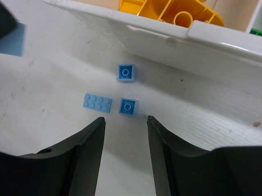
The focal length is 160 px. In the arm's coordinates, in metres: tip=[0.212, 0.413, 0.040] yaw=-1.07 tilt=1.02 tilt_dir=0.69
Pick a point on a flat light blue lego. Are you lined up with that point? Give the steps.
Flat light blue lego: at (99, 102)
Going straight down, the gripper lands at: (130, 120)
Error right in the picture: about -0.033 m
Error up in the picture: about 0.018 m
Picture right, in the arm's axes = (cos(yaw), sin(yaw)) = (cos(-1.07), sin(-1.07)) = (0.480, -0.877)
Picture up, in the arm's axes = (-sin(yaw), cos(yaw)) = (0.877, 0.480)
Move = error right * picture right + error up * picture up = -0.033 * (0.480, -0.877) + 0.018 * (0.877, 0.480) = (0.000, 0.038) m
Target = tip + move = (0.212, 0.413) + (0.000, 0.038) = (0.212, 0.451) m
Length of the move = sqrt(0.000^2 + 0.038^2) = 0.038 m
Lined up (within 0.02 m)? 0.038 >= 0.02, so no
